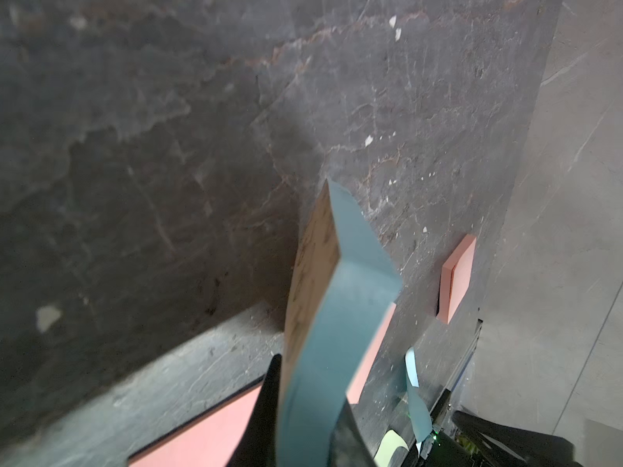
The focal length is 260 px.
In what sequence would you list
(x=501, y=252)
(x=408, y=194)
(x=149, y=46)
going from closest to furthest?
(x=149, y=46)
(x=408, y=194)
(x=501, y=252)

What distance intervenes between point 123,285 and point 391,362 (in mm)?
244

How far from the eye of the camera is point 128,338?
0.077 metres

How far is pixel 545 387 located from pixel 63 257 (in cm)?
85.3

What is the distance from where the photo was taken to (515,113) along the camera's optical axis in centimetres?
35.7

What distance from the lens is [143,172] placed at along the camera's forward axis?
0.068 m

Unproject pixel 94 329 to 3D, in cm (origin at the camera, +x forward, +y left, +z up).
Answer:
(7.0, 5.9, -2.4)

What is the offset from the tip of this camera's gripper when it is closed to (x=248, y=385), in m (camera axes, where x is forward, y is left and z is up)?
(0.023, 0.025, -0.018)

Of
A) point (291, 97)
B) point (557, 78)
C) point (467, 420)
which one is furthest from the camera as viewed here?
point (557, 78)

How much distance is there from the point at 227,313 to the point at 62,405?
1.92 inches

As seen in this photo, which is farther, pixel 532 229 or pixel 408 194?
pixel 532 229

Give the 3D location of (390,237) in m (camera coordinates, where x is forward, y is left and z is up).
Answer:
(0.184, -0.055, -0.002)

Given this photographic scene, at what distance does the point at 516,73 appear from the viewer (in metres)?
0.305

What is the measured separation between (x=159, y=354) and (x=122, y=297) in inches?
0.94

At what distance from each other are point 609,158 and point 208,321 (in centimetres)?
65.5

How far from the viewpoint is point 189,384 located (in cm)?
9.7

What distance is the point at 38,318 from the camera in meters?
0.061

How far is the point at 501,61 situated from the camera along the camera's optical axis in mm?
257

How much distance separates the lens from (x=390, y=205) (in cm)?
17.2

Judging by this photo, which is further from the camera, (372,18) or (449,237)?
(449,237)

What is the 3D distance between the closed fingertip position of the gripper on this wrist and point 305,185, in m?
0.068

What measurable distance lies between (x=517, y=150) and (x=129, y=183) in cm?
54.7

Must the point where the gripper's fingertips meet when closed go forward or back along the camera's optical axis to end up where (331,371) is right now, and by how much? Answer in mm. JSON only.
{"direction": "back", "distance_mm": 41}

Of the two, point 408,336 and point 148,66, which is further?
point 408,336

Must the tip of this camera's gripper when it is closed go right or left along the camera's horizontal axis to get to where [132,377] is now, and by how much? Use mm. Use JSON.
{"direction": "left", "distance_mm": 52}

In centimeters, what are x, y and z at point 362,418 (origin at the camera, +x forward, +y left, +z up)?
(23.8, -4.4, -15.2)

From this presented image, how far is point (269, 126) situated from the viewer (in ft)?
0.301
